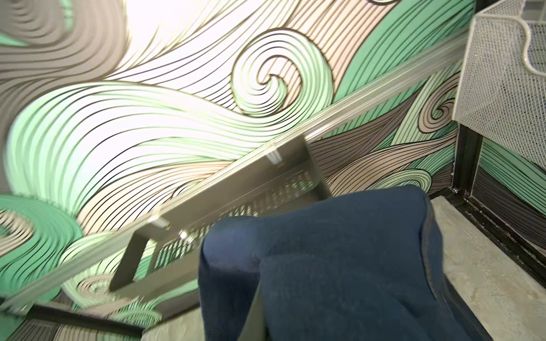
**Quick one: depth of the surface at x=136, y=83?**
29.0 cm.

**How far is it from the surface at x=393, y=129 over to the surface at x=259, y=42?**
32.0 cm.

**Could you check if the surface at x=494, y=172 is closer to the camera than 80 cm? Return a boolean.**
True

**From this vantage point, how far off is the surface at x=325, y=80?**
33.2 cm.

